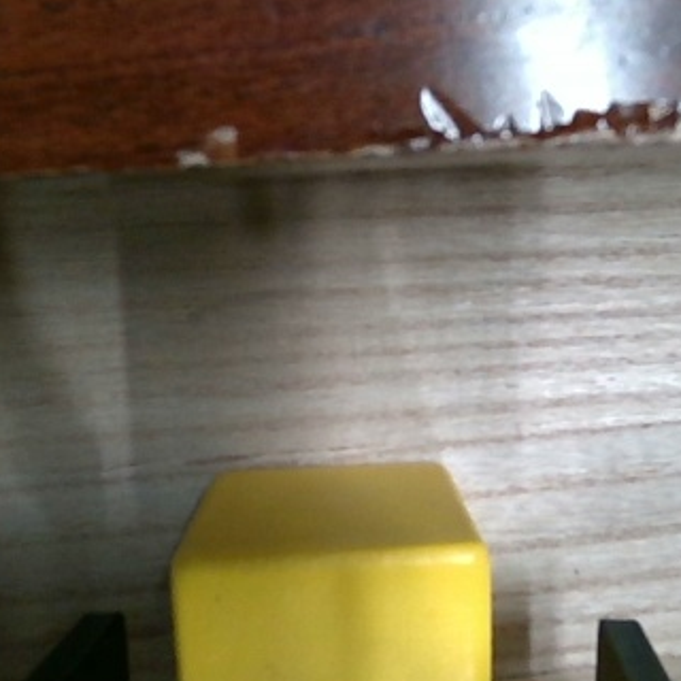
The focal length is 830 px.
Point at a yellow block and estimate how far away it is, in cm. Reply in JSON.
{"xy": [330, 584], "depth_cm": 12.6}
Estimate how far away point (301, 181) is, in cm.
16.1
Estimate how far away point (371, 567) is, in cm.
12.6
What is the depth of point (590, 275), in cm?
17.0
